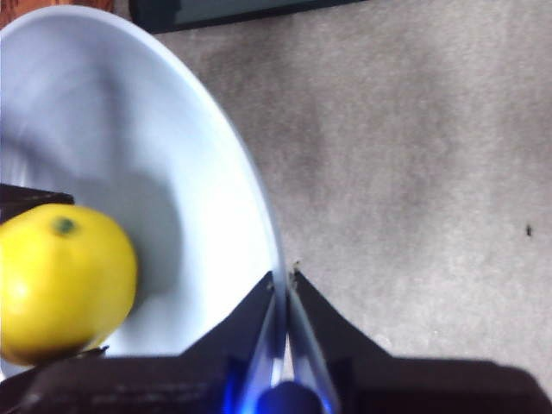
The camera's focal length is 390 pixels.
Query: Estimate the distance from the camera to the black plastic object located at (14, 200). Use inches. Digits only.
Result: 6.6
